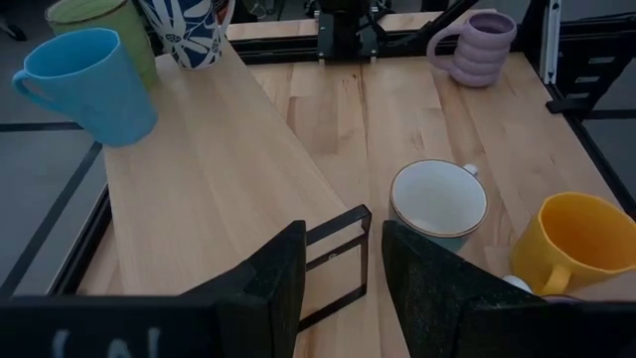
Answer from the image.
In the photo, is the green mug at pixel (120,18) further right or further left than the handle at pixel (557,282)?
Answer:
left
Right or left — which way should the gripper go to line up with the blue mug at pixel (80,73)?
Answer:
left
In the image, should the green mug at pixel (120,18) move up or down to reach the handle?
Answer:
down
Would the fingertips go beyond being level with the blue mug at pixel (80,73) if the gripper moved 0.4 m the way it points?
Answer:
yes
In the direction the gripper is pointing, would moving 0.4 m take the fingertips beyond the handle?
Answer:
yes
To reach the blue mug at pixel (80,73) in this image, which way should the handle go vertically?
Answer:
up
